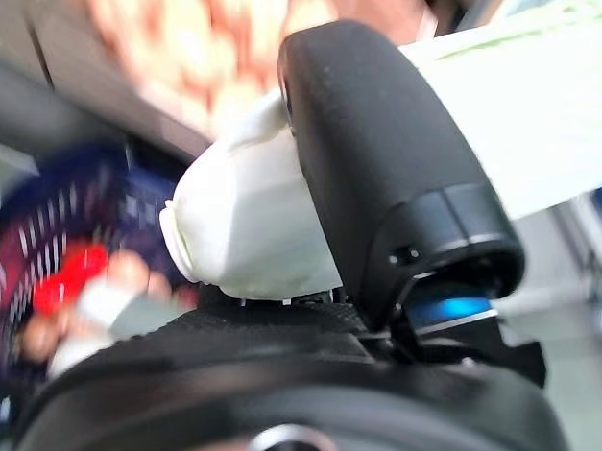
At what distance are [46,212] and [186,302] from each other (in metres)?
0.297

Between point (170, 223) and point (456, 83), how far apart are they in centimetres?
12.0

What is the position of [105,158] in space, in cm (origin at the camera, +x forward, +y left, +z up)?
(37.9, 25.7, 8.8)

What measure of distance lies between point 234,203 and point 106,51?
27.3 cm

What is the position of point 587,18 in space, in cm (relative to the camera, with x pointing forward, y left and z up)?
(11.5, -11.5, 8.3)

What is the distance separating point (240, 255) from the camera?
0.112 m

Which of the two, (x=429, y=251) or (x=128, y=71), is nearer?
(x=429, y=251)

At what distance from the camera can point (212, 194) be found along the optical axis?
10.7cm

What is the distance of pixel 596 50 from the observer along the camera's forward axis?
114mm

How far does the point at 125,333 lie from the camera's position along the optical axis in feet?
1.542

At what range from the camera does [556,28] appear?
4.51 inches

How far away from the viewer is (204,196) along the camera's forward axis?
10.8 cm

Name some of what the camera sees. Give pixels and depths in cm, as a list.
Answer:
- white stalk (245, 226): 10.7 cm

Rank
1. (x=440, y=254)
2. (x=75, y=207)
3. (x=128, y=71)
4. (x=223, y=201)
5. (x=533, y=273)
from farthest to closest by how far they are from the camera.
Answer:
(x=533, y=273) > (x=75, y=207) > (x=128, y=71) > (x=223, y=201) > (x=440, y=254)

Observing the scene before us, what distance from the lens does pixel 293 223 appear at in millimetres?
107

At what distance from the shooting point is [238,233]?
10.8 cm
